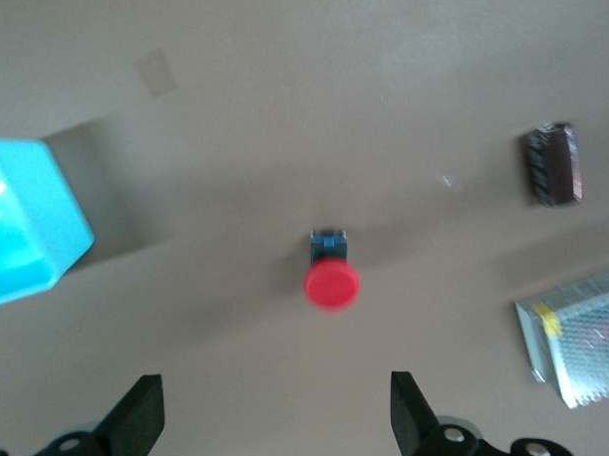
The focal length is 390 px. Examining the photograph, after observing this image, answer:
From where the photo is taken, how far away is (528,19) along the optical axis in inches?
11.36

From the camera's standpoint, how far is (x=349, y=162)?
31.8 cm

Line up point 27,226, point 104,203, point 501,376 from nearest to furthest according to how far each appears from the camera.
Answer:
1. point 27,226
2. point 104,203
3. point 501,376

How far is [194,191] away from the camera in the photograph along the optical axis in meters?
0.32

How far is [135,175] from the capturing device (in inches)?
12.57

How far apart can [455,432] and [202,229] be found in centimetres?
27.0

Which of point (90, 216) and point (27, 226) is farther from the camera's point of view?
point (90, 216)

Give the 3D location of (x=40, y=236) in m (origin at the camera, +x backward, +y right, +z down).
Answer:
(-0.265, -0.183, 0.006)

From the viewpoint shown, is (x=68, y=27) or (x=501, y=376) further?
(x=501, y=376)

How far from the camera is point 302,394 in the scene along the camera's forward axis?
0.39m

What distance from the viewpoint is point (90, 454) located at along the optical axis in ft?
0.32

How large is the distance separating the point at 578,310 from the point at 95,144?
1.378 ft

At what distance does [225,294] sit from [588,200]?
1.074 ft

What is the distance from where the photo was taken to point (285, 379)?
38.0 centimetres

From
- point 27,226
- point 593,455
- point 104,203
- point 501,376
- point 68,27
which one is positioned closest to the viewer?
point 27,226

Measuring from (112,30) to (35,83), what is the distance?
0.07 meters

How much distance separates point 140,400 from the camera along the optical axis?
0.13 metres

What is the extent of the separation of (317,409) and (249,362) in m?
0.09

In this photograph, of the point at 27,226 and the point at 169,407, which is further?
the point at 169,407

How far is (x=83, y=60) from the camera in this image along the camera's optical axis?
29.3 cm

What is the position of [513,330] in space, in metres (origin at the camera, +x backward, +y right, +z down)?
(-0.366, 0.201, 0.098)

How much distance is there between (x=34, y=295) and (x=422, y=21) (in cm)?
40.4

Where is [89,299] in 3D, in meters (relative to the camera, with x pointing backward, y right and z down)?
(-0.352, -0.199, 0.066)
